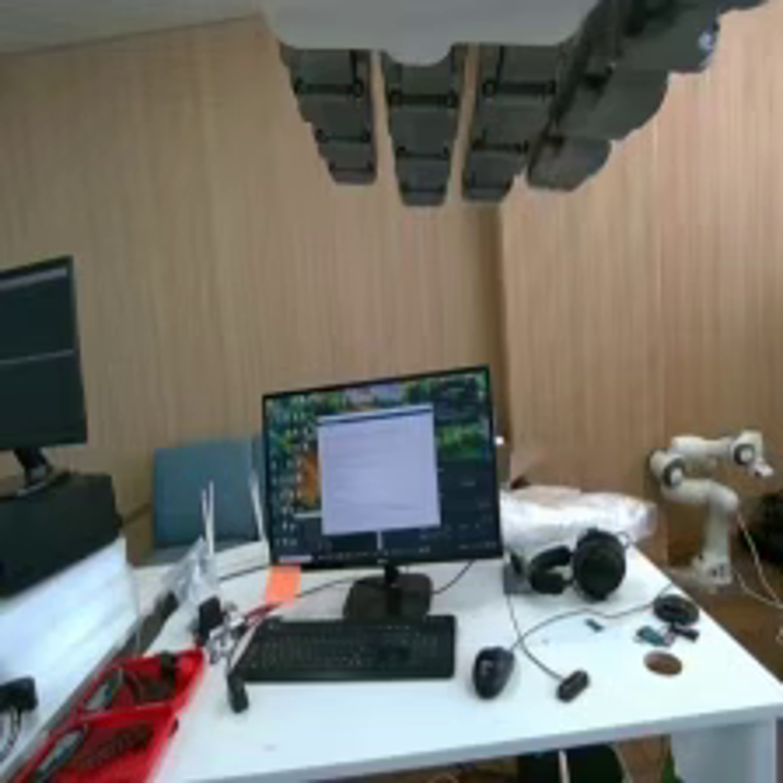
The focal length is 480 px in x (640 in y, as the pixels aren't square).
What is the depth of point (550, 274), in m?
2.513
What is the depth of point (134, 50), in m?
2.594
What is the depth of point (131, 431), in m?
2.688
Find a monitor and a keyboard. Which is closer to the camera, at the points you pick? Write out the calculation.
Monitor: at (393, 473), depth ≈ 107.6 cm
Keyboard: at (281, 651), depth ≈ 96.0 cm
Compare the depths: 96.0 < 107.6
Closer: keyboard
